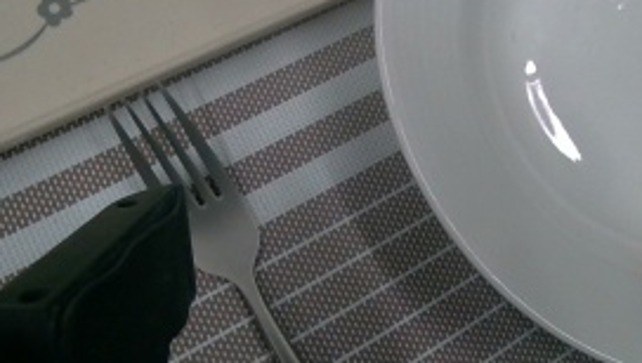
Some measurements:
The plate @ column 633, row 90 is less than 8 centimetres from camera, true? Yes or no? no
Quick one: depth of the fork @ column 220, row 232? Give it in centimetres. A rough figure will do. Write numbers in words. seventeen centimetres
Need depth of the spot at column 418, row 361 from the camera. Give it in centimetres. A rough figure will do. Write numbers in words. sixteen centimetres
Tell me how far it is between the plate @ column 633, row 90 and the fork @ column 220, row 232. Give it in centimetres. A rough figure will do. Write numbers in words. fifteen centimetres
